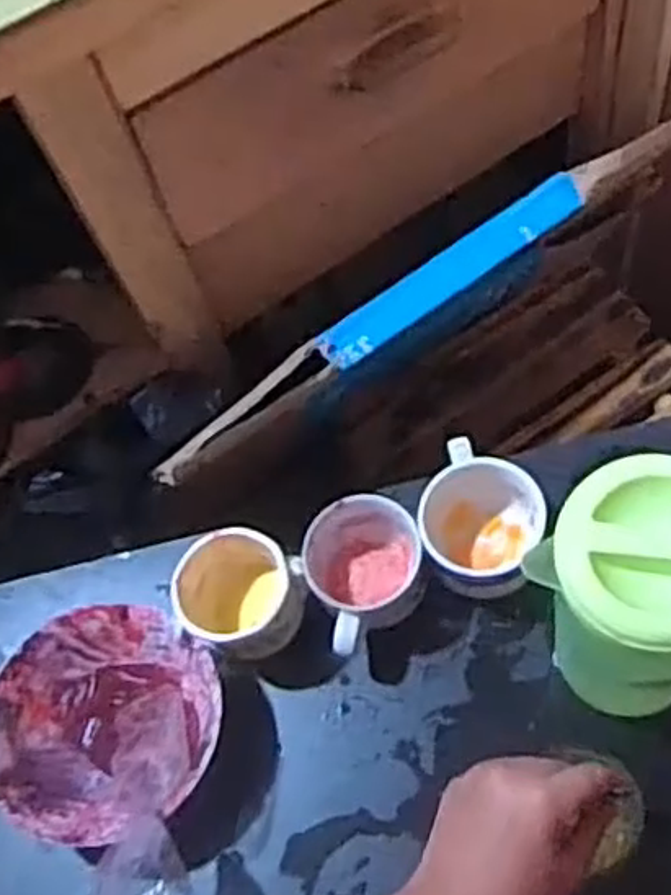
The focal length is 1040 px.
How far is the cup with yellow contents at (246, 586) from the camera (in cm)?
72.5
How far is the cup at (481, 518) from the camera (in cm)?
74.5
